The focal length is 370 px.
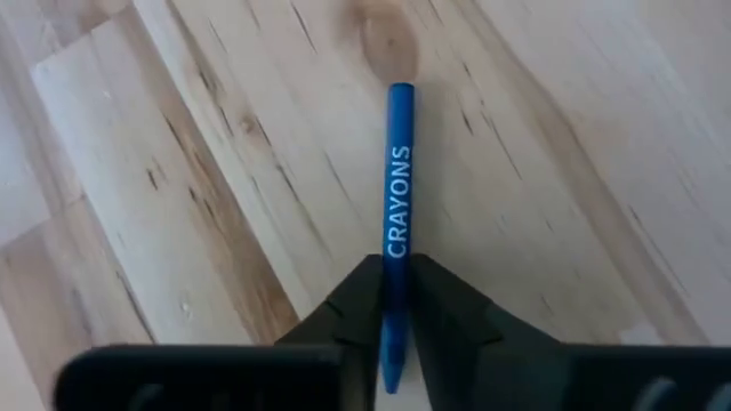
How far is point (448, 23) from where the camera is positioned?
93mm

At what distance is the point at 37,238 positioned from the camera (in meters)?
0.104

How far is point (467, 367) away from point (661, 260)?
0.194 feet

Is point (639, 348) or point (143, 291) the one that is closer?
point (639, 348)

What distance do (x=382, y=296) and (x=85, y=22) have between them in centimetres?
11.2

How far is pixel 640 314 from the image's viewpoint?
0.289ft

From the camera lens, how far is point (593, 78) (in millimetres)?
90

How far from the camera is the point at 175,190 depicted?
0.329 ft

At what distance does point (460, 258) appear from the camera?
92 millimetres

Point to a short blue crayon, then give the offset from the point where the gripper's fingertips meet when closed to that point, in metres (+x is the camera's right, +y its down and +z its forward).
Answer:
(396, 217), offset (-0.003, -0.017, -0.022)

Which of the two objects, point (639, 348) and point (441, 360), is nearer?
point (639, 348)

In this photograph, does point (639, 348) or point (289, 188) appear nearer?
point (639, 348)

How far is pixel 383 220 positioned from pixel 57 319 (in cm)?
9.6

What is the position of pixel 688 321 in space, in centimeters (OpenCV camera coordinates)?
(7.6, 2.7, 8.7)

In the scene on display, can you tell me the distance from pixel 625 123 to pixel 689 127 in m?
0.014

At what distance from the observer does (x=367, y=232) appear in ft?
0.311

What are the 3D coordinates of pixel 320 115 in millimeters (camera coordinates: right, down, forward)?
(-12, -24, 96)

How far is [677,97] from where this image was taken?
0.088 metres
